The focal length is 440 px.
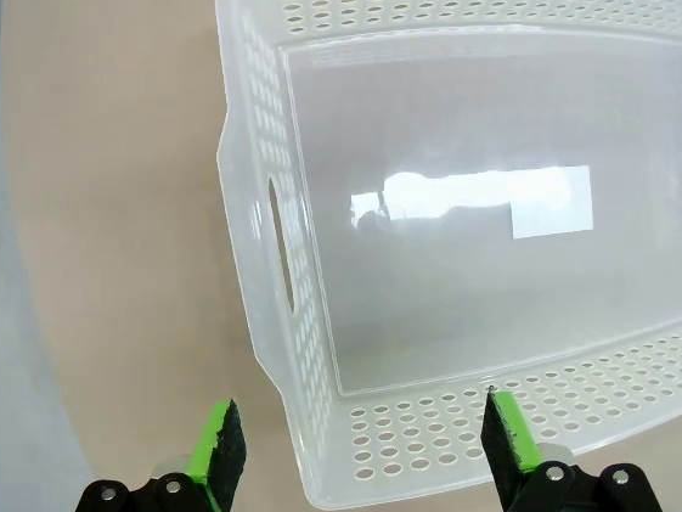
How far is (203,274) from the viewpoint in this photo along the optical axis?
8.64 inches

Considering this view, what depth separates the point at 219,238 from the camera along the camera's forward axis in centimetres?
21.7

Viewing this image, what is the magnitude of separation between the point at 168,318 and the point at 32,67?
0.570ft

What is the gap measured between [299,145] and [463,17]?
0.10 metres

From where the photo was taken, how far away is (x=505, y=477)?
4.06 inches

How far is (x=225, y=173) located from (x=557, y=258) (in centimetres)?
17.7

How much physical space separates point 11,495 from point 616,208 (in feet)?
1.58

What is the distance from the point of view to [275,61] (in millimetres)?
196

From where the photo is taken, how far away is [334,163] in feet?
0.69

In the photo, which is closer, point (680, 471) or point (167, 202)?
point (167, 202)

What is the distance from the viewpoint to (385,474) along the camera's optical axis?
0.17 meters

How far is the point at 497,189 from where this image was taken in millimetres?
214

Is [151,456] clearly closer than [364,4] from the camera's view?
No

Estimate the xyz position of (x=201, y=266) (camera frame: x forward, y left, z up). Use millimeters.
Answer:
(219, 72, -5)

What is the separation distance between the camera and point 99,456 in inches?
9.34

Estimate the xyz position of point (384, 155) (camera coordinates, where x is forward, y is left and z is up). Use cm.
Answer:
(21.1, -2.1, 4.9)

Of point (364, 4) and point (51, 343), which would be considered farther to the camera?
point (51, 343)

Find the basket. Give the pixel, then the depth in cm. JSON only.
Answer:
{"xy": [248, 196], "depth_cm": 14.3}
